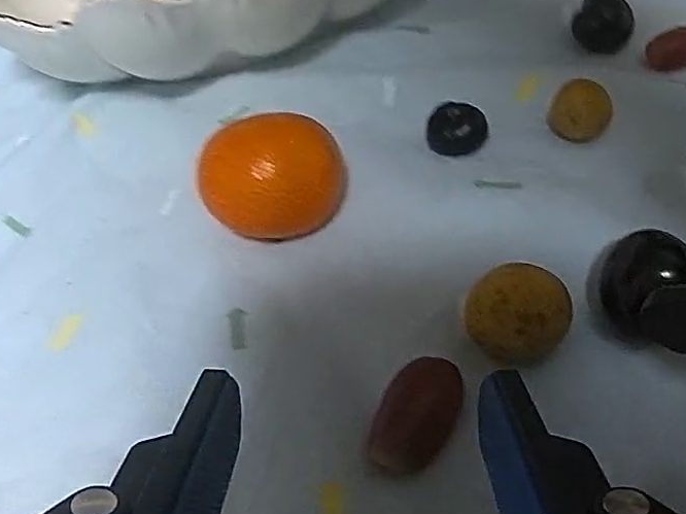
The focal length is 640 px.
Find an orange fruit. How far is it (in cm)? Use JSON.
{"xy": [271, 176], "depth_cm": 18.5}
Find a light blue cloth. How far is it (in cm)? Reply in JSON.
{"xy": [2, 287], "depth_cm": 20.9}
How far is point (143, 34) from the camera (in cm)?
22.3
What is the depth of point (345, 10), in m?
0.263
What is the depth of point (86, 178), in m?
0.244
